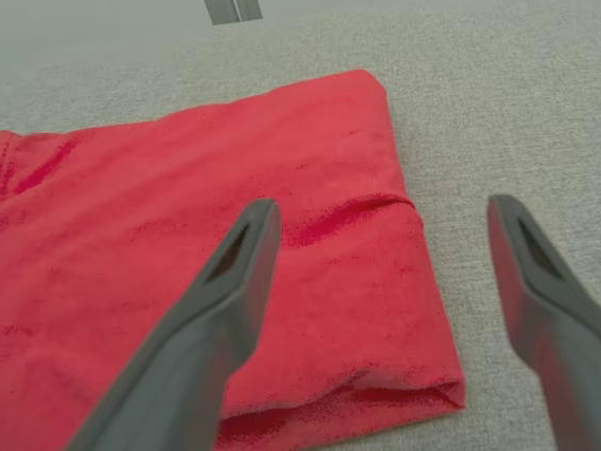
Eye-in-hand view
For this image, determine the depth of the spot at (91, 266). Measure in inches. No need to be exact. approx. 8 inches
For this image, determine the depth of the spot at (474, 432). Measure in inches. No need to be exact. approx. 7 inches
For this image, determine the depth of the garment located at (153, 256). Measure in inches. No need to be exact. approx. 8 inches
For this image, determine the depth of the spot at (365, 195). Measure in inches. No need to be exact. approx. 8 inches
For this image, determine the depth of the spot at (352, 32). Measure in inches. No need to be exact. approx. 15 inches
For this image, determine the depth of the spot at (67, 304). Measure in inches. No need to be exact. approx. 8 inches
